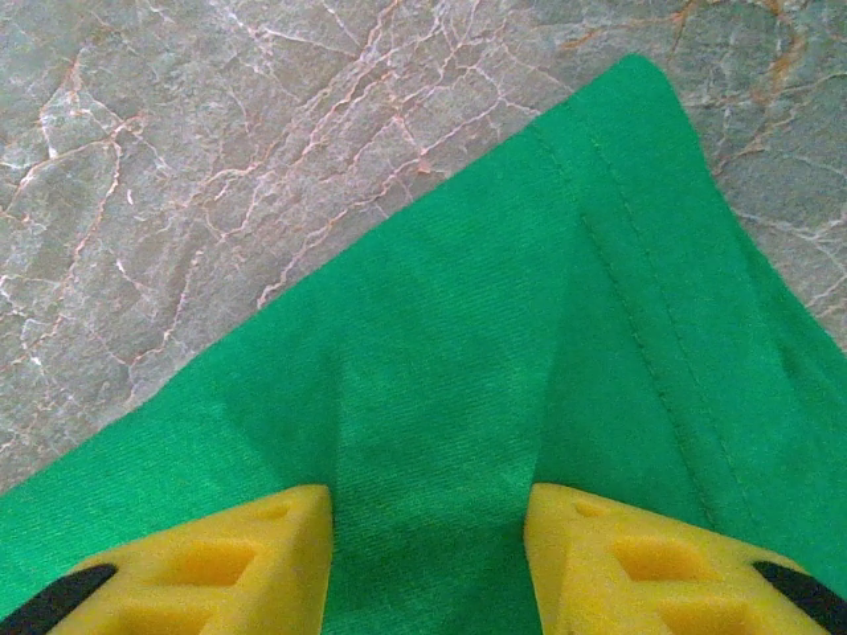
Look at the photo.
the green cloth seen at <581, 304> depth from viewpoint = 8.9 cm
